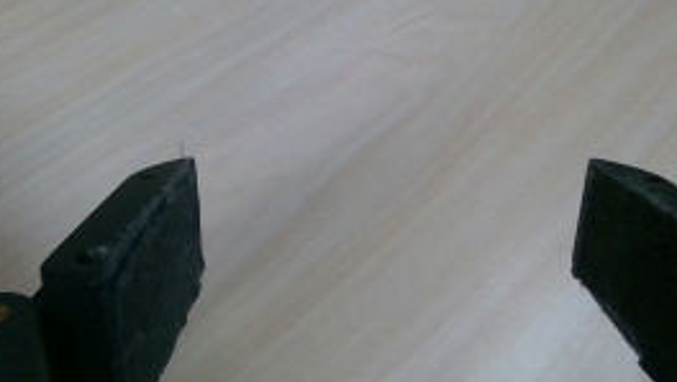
Question: Give me the depth of the spot at 150,329.
a: 14.3 centimetres
b: 7.8 centimetres
c: 26.2 centimetres
Answer: b

Question: Depth of the spot at 134,360 from the viewer?
a: 5.1 centimetres
b: 7.3 centimetres
Answer: b

Question: ok so the spot at 570,149 and the spot at 229,257, which one is further away from the camera in this shot
a: the spot at 570,149
b: the spot at 229,257
Answer: a

Question: I need the actual distance from the spot at 134,360 to the spot at 216,355, not the on-screen one.
a: 3.5 centimetres
b: 14.8 centimetres
c: 7.2 centimetres
Answer: b

Question: i need the depth for the spot at 216,355
a: 21.4 centimetres
b: 12.8 centimetres
Answer: a

Question: In this picture, how far from the camera is the spot at 178,11?
a: 39.4 centimetres
b: 16.0 centimetres
c: 10.2 centimetres
d: 25.1 centimetres
Answer: d

Question: What distance is the spot at 88,157 from the camera at?
a: 14.6 centimetres
b: 35.0 centimetres
c: 22.6 centimetres
d: 54.0 centimetres
Answer: c

